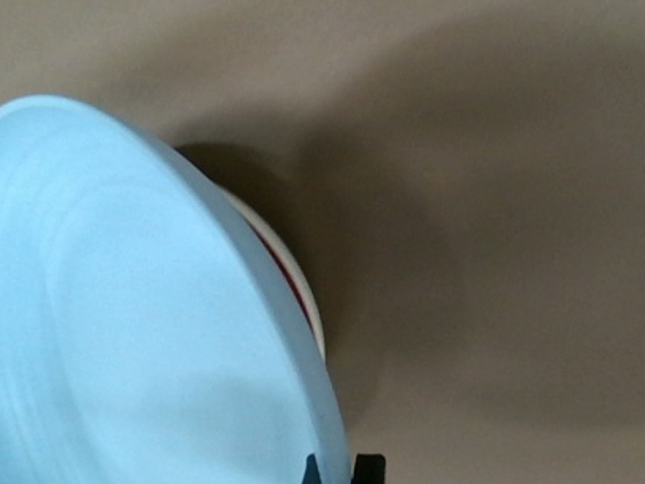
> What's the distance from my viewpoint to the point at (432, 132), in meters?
0.273 m.
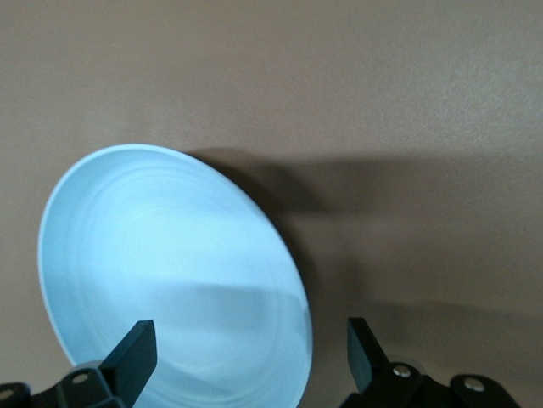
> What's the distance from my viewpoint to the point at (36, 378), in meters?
0.300 m.
